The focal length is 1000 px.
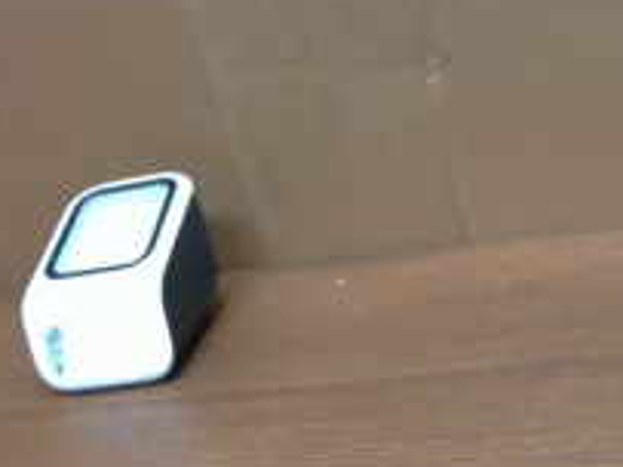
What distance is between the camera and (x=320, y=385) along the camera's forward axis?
0.53 m

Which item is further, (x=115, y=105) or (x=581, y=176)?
(x=115, y=105)

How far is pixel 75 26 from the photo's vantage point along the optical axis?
0.69 m

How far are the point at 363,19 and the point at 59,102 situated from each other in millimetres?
236

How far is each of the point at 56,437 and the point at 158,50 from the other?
0.865ft

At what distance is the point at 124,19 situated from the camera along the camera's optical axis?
0.68 metres

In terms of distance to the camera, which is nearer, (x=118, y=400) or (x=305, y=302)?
(x=118, y=400)

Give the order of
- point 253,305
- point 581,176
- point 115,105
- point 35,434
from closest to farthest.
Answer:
point 35,434 → point 581,176 → point 253,305 → point 115,105

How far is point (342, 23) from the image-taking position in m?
0.62

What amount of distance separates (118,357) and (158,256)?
0.06 meters

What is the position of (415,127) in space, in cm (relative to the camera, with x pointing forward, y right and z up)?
(63.8, 6.8, 6.7)

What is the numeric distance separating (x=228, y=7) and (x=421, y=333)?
24.6cm

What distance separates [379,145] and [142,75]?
16.9cm

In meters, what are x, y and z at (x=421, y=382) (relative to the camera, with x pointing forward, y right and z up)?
(0.506, 0.058, -0.077)

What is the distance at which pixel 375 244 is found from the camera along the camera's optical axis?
68.2 cm

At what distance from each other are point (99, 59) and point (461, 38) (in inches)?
9.86

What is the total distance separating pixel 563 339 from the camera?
0.51 metres

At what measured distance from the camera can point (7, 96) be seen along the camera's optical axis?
2.421 feet

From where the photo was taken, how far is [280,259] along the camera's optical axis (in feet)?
2.35

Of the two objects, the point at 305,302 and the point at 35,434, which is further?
the point at 305,302

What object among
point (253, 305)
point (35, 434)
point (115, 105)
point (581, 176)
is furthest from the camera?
point (115, 105)

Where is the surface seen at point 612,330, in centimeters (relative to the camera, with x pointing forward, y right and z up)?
(50.1, 15.6, -5.0)

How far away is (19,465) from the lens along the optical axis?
1.783 ft
